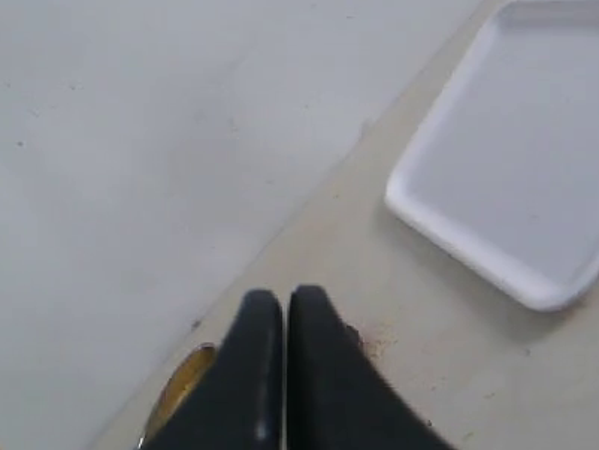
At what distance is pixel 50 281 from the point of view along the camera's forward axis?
827mm

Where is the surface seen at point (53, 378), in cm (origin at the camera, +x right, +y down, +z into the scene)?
(-30.1, 18.6, 92.5)

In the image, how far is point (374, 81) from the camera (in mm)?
687

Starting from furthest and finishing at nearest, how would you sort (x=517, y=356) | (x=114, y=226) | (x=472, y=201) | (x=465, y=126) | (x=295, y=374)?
1. (x=114, y=226)
2. (x=465, y=126)
3. (x=472, y=201)
4. (x=517, y=356)
5. (x=295, y=374)

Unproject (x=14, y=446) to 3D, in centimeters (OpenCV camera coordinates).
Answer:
(-38.0, 29.2, 102.0)

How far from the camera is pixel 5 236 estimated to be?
78.7 centimetres

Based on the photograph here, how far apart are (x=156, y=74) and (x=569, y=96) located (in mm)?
373

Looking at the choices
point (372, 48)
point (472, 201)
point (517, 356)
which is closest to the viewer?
point (517, 356)

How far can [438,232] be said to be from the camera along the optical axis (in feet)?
1.68

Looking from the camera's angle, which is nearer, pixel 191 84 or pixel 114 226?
pixel 191 84

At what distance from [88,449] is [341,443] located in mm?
981

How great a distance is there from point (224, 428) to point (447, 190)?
1.568 feet

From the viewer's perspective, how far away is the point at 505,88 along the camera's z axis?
54.3 cm

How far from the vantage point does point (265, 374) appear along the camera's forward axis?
0.09 metres

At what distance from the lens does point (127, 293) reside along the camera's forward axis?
2.769 feet

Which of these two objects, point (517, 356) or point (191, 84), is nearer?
point (517, 356)

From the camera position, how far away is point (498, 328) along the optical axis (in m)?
0.42

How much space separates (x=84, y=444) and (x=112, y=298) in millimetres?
243

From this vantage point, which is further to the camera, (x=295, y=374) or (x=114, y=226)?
(x=114, y=226)

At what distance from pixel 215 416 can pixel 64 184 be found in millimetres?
707

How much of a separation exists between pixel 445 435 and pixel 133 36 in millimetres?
431

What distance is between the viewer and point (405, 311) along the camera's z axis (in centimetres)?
51.3

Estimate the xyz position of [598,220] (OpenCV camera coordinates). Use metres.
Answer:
(0.157, -0.003, 0.396)
